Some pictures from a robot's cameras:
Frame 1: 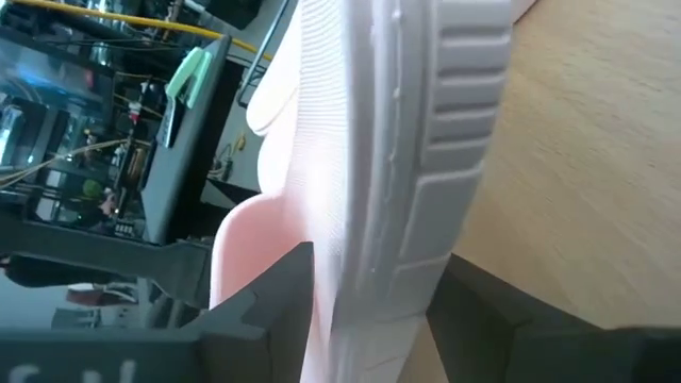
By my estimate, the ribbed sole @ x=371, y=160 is 69 mm from the camera.
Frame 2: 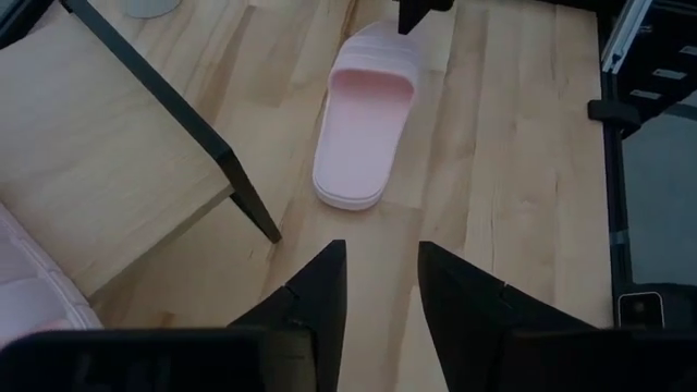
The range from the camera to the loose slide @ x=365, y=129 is 380 mm.
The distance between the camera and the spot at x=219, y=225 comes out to 356 mm.
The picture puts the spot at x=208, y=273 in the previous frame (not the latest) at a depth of 418 mm.
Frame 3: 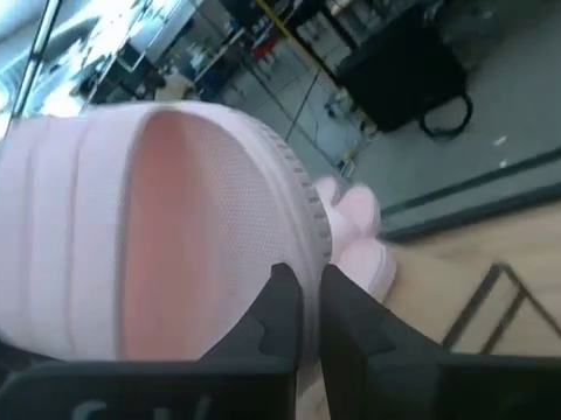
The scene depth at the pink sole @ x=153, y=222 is 130 mm.
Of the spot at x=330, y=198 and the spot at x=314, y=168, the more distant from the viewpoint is the spot at x=314, y=168.
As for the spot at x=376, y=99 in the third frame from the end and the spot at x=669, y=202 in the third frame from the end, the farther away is the spot at x=669, y=202 in the third frame from the end.
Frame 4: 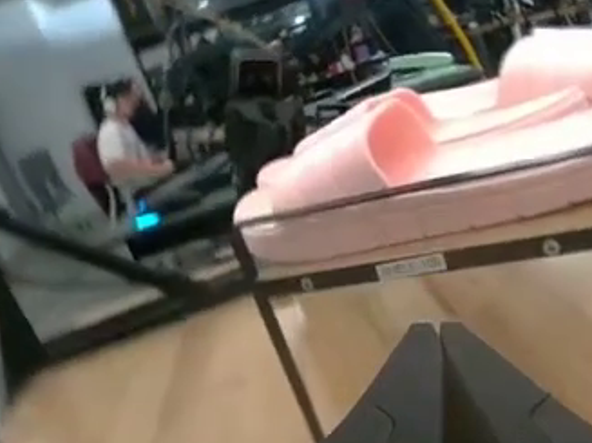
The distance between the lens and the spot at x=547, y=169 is 249 mm.
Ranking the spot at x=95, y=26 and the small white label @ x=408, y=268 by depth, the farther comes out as the spot at x=95, y=26.
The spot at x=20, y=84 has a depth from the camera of 5349 mm.
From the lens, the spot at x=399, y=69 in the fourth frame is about 1125 mm away.
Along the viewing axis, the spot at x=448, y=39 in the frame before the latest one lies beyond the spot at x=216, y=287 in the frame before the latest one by 2599 mm.
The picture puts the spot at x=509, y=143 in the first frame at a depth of 296 mm.
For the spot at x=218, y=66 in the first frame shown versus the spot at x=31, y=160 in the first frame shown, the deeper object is the spot at x=31, y=160 in the first frame shown.
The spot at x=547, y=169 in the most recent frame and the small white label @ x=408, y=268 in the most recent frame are 84 mm apart.
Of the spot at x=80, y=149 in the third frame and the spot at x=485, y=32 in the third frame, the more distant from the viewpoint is the spot at x=485, y=32 in the third frame.
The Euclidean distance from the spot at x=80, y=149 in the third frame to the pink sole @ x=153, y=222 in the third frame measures 35 mm.
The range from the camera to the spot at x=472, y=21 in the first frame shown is 61 mm.
